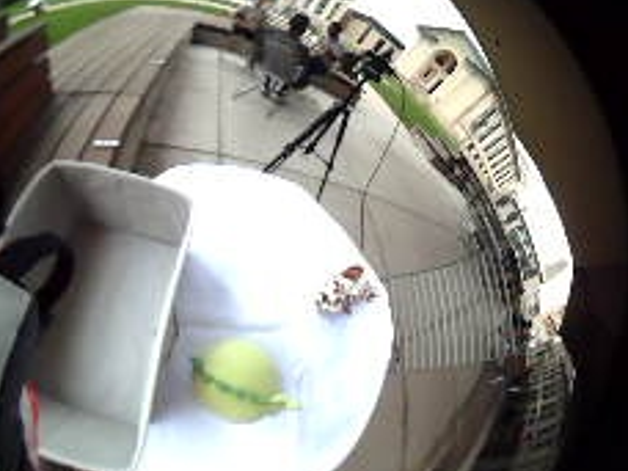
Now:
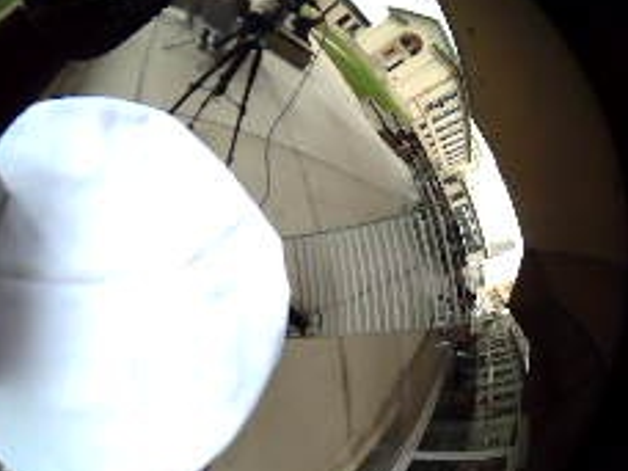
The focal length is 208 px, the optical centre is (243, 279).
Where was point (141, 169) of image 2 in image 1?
[288, 236]
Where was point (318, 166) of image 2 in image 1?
[380, 205]
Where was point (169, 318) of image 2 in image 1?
[312, 355]
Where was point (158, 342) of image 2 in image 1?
[304, 374]
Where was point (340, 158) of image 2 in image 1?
[399, 194]
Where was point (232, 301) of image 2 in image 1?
[351, 342]
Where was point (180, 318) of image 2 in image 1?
[319, 355]
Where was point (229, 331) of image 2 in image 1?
[349, 366]
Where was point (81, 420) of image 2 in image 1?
[239, 437]
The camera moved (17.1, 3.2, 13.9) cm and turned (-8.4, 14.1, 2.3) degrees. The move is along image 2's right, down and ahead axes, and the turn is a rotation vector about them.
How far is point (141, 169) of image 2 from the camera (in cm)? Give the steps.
Match in image 1: (288, 236)
Lens distortion: too large to triangulate
Estimated depth ≈ 33.6 cm
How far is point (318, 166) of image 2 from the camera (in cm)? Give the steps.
Match in image 1: (380, 205)
Lens distortion: too large to triangulate
Estimated depth ≈ 191.2 cm
